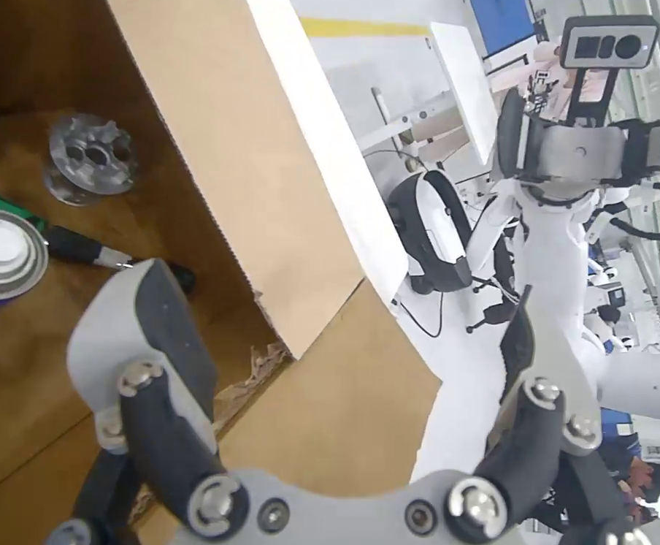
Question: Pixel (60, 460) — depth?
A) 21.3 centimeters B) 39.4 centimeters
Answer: A

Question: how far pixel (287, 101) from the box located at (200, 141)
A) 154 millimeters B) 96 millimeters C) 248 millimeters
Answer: B

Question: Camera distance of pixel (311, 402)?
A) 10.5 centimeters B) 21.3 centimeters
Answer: B

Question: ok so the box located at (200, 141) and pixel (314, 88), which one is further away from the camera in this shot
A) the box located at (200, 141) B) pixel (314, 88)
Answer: B

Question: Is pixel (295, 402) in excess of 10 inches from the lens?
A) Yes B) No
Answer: B

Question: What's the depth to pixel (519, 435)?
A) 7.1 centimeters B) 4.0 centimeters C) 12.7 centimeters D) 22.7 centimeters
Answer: A

